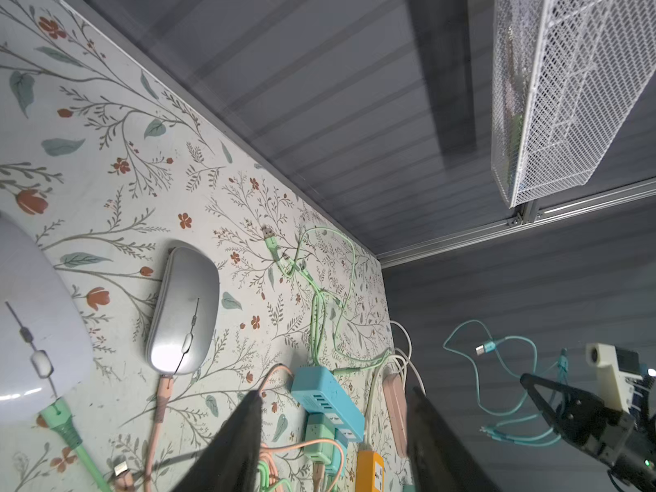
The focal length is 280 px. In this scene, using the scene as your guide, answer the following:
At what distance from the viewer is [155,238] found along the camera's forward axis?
0.869 ft

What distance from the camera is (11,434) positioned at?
0.528 ft

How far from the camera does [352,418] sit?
0.40 meters

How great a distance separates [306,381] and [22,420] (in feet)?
0.85

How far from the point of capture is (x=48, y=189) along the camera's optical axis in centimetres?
20.3

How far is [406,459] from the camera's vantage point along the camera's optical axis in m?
0.69

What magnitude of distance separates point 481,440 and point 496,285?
391 millimetres

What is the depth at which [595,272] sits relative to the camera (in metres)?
0.70

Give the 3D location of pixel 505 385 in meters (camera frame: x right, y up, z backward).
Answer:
(0.473, -0.349, -0.728)

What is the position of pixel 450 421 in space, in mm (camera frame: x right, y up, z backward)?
(342, -459, -764)

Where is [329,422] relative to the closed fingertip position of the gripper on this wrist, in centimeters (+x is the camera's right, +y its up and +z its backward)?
(0.1, -18.2, -29.1)

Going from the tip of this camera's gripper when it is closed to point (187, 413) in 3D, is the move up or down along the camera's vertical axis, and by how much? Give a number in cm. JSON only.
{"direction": "down", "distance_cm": 9.1}

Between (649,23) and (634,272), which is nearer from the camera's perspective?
(649,23)

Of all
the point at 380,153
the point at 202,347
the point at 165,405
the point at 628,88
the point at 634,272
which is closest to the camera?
the point at 165,405

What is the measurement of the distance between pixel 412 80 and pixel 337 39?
0.404 ft

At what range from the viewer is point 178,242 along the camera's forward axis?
284mm

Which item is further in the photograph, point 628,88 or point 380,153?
point 380,153

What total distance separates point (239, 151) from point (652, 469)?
25.14 inches

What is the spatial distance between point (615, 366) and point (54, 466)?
22.71 inches

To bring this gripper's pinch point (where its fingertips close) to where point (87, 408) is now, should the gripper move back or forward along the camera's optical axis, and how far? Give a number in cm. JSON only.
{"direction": "forward", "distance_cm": 9.7}

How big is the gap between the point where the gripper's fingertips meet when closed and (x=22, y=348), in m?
0.19

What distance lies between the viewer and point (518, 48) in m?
0.26

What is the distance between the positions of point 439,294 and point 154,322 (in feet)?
2.69

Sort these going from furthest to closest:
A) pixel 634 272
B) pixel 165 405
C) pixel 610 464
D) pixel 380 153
pixel 634 272 → pixel 380 153 → pixel 610 464 → pixel 165 405

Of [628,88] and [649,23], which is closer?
[649,23]

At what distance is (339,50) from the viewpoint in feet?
1.14

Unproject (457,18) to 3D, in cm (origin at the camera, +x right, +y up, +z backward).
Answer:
(15.5, 25.5, -32.7)
